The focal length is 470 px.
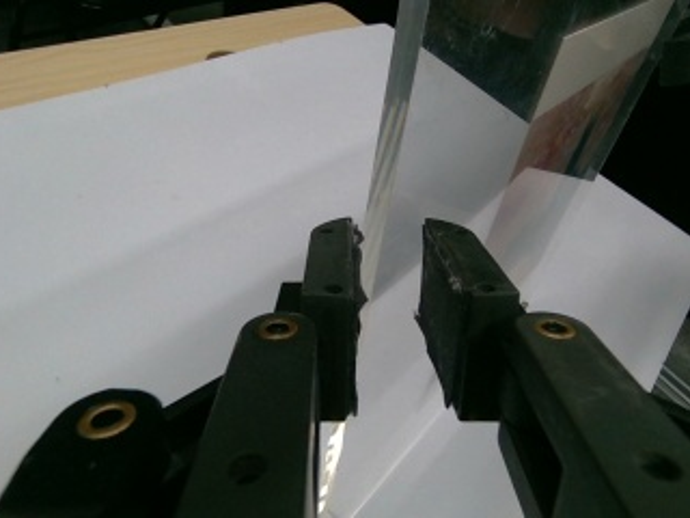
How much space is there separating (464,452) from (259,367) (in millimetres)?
267

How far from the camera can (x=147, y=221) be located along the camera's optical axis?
1.116 feet

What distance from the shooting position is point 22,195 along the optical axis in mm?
326

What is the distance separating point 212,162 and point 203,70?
0.134m

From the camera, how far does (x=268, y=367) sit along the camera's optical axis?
0.212ft

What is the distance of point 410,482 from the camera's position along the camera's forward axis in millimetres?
273

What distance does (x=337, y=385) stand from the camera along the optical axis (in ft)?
0.271

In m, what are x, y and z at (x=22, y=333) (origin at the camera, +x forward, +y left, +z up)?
(0.270, 0.184, -0.043)

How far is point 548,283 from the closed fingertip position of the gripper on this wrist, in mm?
344

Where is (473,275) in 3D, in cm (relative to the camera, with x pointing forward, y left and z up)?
(8.6, -2.4, -0.3)

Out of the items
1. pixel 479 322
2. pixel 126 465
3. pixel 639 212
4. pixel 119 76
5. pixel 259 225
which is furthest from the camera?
pixel 639 212

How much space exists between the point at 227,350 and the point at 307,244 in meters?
0.107

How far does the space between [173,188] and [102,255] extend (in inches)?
3.09

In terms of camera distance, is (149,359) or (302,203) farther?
(302,203)

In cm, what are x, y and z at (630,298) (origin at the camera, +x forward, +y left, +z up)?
(42.8, -26.7, -3.7)

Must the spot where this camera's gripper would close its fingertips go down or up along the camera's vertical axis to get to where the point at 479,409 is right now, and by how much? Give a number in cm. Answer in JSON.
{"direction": "down", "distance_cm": 2.6}

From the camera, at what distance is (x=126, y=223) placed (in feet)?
1.096

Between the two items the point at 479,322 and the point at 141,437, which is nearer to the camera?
the point at 141,437

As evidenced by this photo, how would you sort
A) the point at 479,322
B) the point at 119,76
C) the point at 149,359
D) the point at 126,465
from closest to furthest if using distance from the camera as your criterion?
the point at 126,465 < the point at 479,322 < the point at 149,359 < the point at 119,76

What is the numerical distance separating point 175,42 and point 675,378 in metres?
1.383

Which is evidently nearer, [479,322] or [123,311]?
[479,322]

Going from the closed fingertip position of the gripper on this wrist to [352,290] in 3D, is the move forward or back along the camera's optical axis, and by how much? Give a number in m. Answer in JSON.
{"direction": "back", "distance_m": 0.028}

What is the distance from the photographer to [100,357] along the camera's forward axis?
274 mm

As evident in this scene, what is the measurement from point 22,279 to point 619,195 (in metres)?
0.583

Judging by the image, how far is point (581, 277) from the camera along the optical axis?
1.406ft

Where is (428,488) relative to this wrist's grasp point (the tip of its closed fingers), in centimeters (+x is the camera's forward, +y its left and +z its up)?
(16.2, -3.6, -13.3)

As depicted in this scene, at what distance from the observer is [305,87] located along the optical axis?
1.625 feet
